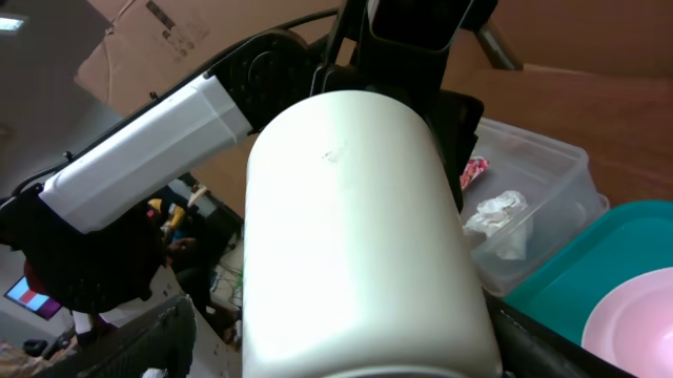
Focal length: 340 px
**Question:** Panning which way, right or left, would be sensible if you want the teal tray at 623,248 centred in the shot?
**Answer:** right

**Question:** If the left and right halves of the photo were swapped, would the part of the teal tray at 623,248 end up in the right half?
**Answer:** no

